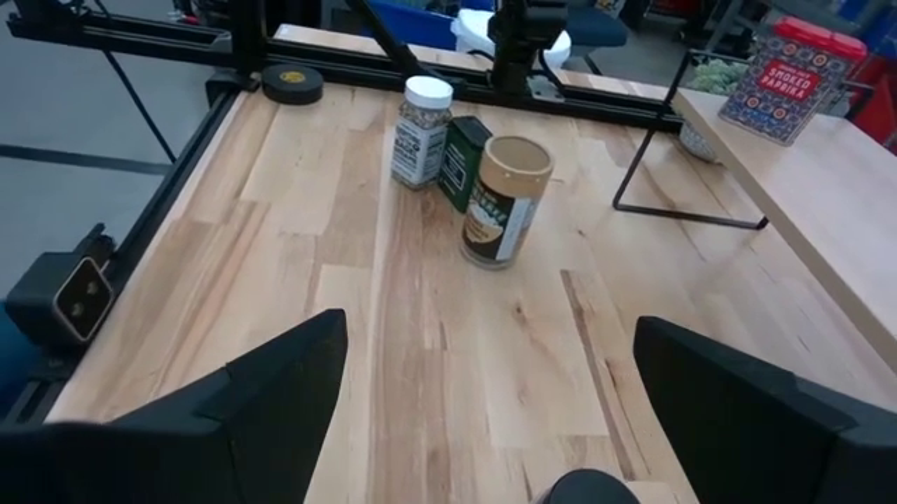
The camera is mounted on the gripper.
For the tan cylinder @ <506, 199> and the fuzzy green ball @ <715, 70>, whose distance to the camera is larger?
The fuzzy green ball
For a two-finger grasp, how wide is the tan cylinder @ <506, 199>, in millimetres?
55mm
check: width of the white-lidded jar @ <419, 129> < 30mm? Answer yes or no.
No
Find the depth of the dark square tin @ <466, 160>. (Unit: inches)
17.3in
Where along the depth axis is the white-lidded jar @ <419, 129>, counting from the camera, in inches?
17.4in
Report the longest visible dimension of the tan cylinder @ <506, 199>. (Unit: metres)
0.119m
